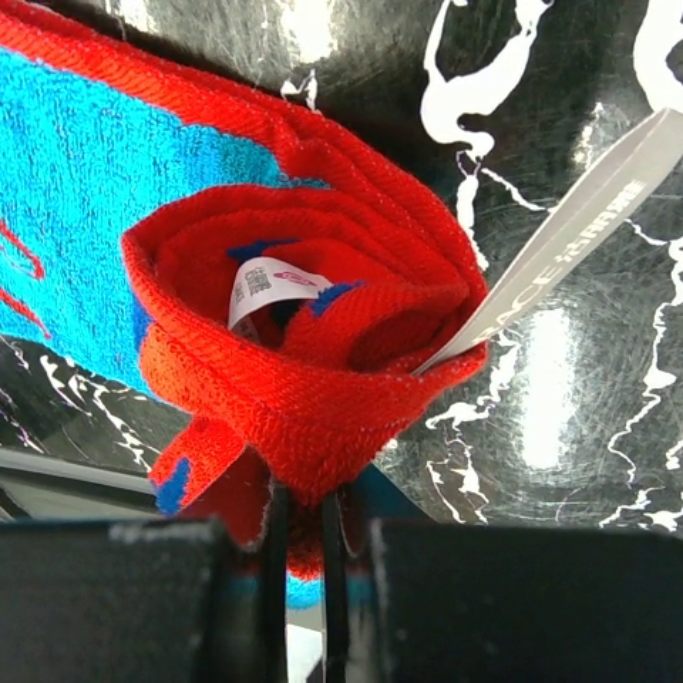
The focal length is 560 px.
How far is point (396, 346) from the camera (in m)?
0.109
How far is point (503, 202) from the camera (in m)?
0.128
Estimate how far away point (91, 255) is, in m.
0.171
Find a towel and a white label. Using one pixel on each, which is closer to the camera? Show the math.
Towel: at (69, 191), depth ≈ 15.7 cm
White label: at (268, 281), depth ≈ 11.2 cm
Compare the depths: 11.2 < 15.7
Closer to the camera: white label
